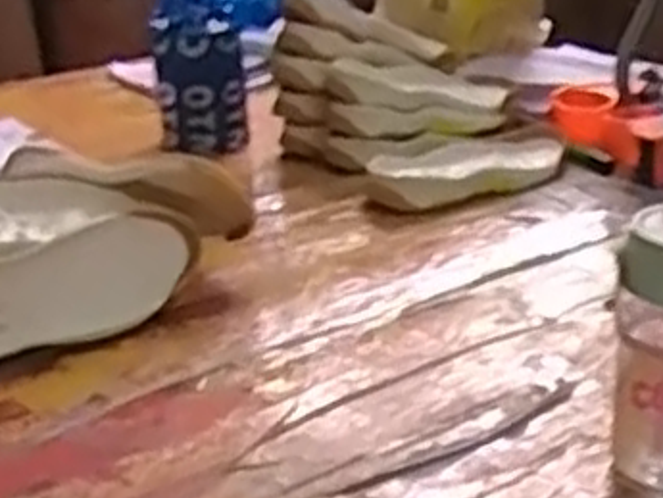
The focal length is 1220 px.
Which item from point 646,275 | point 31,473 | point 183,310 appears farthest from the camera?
point 183,310

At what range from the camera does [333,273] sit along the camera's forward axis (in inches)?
46.14

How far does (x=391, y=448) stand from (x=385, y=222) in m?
0.439

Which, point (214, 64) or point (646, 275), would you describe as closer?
point (646, 275)

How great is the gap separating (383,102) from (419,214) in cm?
21.2

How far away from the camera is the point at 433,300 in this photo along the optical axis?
1.116 meters

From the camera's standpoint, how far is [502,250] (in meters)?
1.221

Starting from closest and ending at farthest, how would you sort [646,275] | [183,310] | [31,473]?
[646,275]
[31,473]
[183,310]

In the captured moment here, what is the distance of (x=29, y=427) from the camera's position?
3.066 feet

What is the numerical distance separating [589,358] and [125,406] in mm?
376

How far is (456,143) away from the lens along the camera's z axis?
1479mm

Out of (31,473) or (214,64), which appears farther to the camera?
(214,64)

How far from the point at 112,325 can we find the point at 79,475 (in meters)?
0.206

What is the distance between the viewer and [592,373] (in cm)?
98.0

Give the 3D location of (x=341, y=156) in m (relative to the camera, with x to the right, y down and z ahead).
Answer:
(0.013, -0.109, 1.494)

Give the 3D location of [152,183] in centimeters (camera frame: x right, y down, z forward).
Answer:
(-16.7, -6.0, 119.3)

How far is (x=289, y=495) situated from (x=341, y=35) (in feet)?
2.598

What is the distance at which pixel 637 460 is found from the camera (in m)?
0.825

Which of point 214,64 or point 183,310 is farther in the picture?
point 214,64

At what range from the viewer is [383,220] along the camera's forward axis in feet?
4.240

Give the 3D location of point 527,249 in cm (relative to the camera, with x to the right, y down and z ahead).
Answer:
(19.8, 0.0, 122.6)

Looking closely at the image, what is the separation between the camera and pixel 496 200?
1335 mm

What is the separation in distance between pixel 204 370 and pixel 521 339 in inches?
10.50
